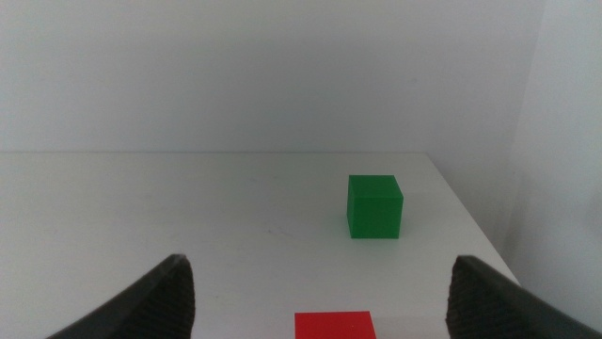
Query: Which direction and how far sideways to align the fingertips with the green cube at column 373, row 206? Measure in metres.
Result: Maybe 0.066 m right.
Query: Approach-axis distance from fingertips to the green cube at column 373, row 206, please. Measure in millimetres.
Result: About 294 mm along the axis.
